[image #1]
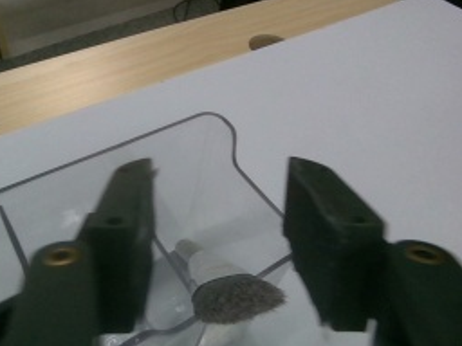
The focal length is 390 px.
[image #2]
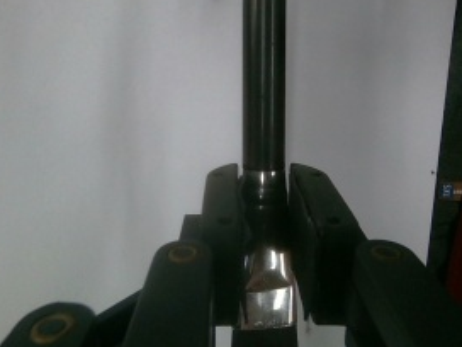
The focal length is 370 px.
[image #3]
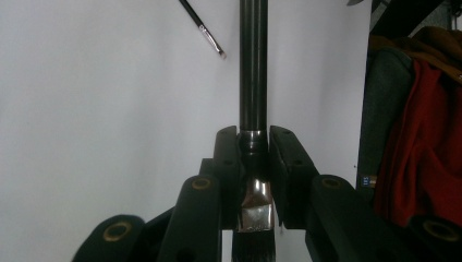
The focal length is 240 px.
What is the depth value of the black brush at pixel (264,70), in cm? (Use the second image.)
8.1 cm
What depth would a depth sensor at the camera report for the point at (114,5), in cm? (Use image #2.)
18.2 cm
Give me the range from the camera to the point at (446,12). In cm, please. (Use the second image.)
19.9 cm
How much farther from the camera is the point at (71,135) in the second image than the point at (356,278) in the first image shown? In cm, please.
9.8 cm
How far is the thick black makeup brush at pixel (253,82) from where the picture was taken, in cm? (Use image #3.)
8.1 cm
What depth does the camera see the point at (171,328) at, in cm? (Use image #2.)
5.2 cm
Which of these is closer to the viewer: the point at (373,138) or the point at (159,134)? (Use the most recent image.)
the point at (159,134)
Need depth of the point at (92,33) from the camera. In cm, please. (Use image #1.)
149.8 cm
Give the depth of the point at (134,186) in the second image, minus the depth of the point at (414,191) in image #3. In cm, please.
-5.5 cm
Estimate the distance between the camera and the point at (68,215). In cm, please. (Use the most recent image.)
17.2 cm
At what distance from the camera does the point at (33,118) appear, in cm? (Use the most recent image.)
18.5 cm
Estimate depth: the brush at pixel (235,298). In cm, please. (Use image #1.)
8.5 cm
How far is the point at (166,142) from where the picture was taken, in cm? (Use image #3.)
19.2 cm
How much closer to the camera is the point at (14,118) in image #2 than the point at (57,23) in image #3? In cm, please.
3.1 cm
